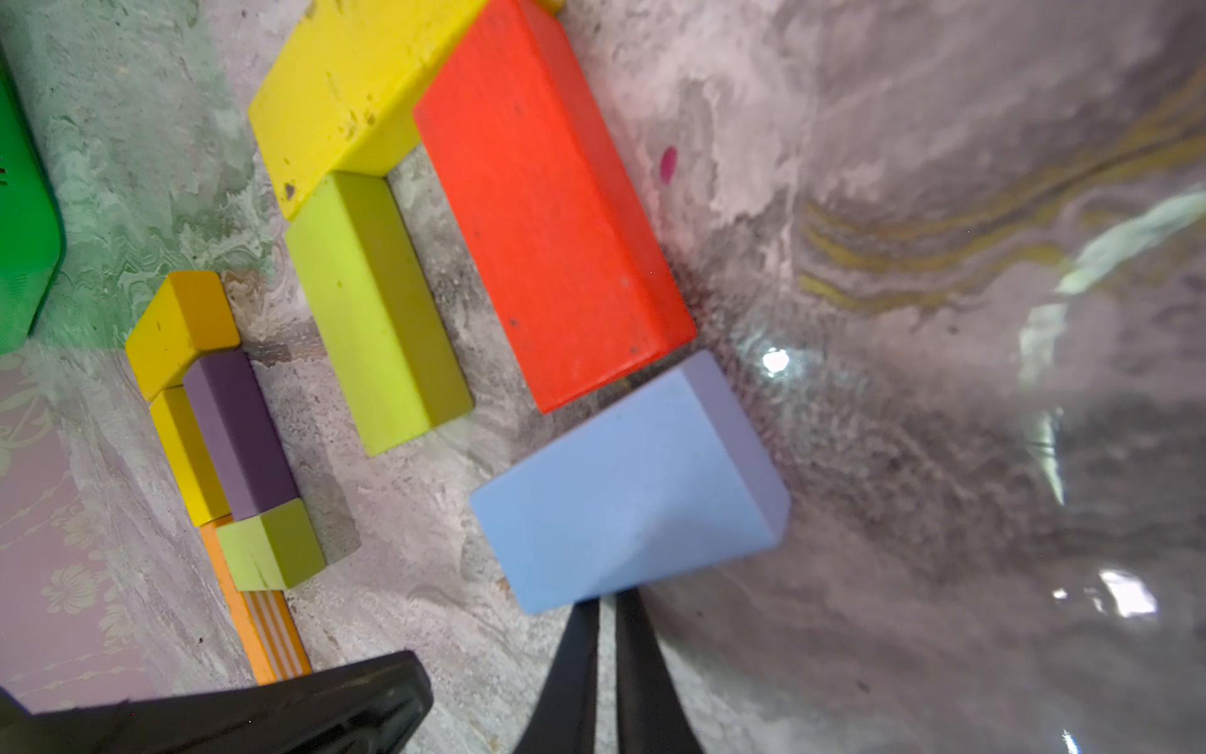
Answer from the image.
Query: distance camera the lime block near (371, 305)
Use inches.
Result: 3.9 inches.
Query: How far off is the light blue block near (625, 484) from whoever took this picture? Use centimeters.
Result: Its depth is about 7.2 centimeters.
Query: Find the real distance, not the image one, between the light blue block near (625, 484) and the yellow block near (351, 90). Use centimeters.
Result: 9.3 centimeters or so.
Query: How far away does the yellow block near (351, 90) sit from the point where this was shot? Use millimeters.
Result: Depth: 88 millimeters.
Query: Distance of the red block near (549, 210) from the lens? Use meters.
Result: The camera is 0.069 meters from the red block near (549, 210).
